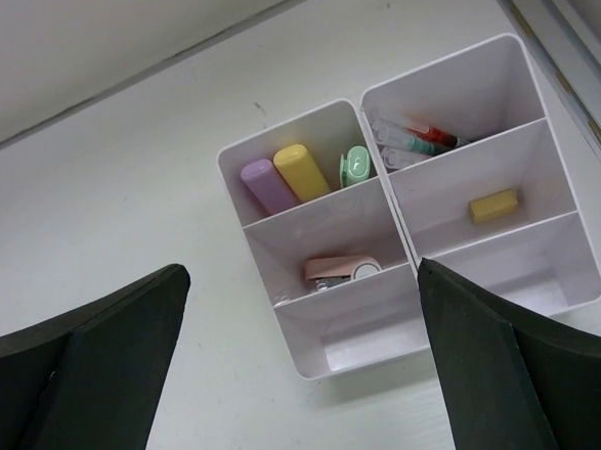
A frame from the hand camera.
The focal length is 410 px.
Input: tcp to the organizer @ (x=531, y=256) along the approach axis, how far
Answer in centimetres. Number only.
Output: 7.5
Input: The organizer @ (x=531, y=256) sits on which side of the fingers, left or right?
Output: right
